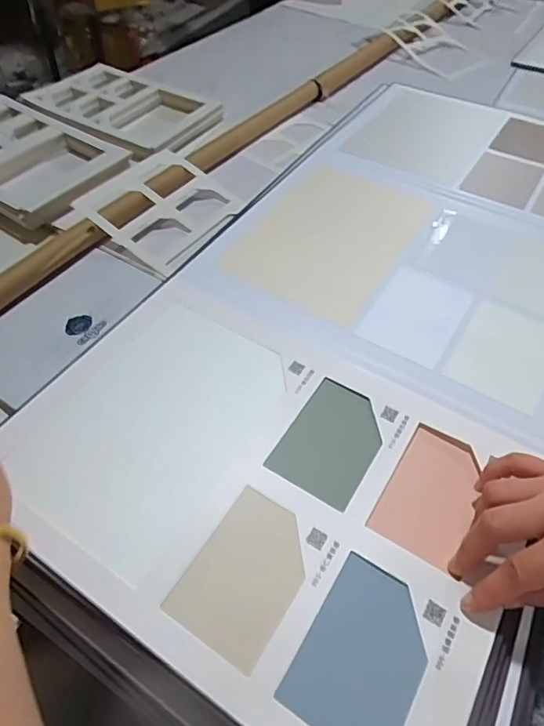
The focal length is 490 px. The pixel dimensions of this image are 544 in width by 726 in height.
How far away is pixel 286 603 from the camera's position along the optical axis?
32.1cm

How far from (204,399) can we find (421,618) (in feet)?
0.737

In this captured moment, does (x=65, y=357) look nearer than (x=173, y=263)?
Yes

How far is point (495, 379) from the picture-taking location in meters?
0.432

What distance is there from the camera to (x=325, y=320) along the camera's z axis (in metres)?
0.474

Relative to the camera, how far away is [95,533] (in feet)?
1.124

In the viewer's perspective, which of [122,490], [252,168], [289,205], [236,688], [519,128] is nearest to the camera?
[236,688]

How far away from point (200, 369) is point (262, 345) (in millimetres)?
62

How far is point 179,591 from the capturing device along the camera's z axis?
12.74 inches

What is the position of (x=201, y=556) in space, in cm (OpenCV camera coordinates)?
(-4.8, 13.3, 33.8)

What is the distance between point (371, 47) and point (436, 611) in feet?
5.189

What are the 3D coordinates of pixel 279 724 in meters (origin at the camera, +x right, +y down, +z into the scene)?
(0.004, 0.206, 0.280)

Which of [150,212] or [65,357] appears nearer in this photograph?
[65,357]

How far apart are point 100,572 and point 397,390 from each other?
268 mm

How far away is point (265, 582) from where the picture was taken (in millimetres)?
329

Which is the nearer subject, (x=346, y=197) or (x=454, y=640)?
(x=454, y=640)

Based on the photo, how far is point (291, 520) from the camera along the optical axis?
1.159 feet

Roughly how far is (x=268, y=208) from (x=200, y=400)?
275 mm

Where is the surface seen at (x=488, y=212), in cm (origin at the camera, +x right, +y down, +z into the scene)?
(25.3, -17.6, 57.3)

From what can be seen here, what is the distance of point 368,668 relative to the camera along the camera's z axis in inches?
11.82

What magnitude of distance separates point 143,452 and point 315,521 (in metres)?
0.140

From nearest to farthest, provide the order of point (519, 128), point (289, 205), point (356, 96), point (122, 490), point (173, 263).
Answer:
point (122, 490) < point (289, 205) < point (519, 128) < point (173, 263) < point (356, 96)

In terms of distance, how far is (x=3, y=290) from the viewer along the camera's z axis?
2.600 feet
